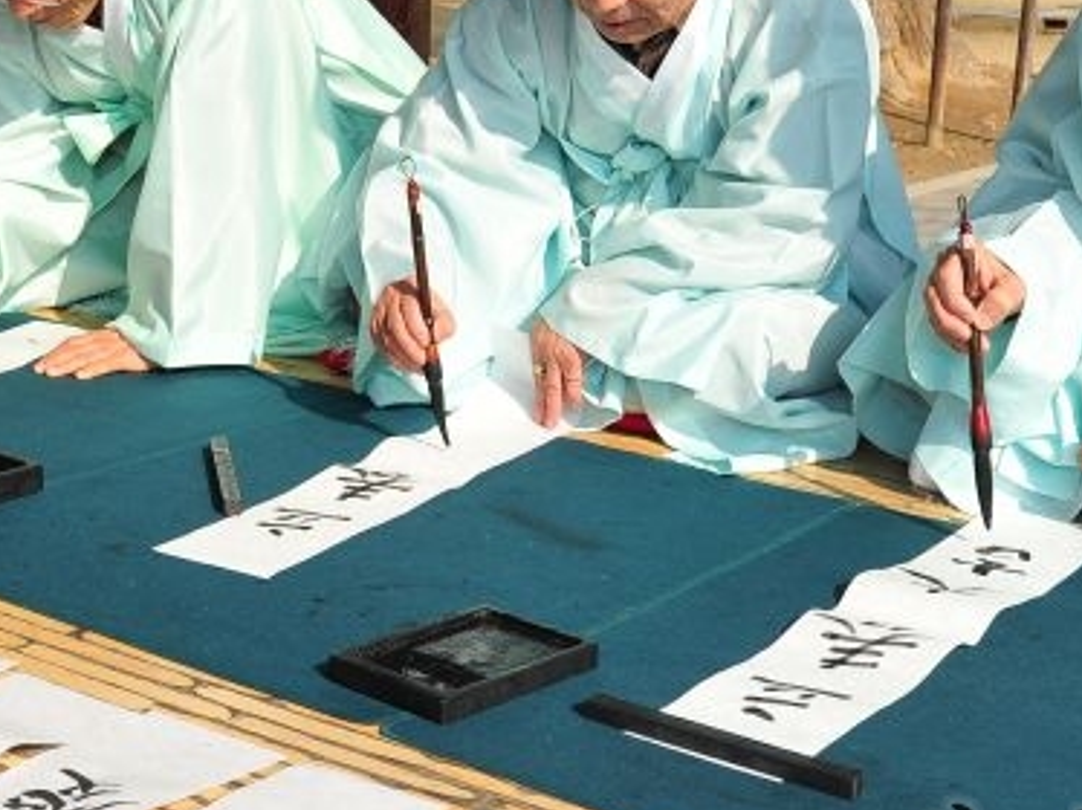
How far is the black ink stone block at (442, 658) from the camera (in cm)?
335.9
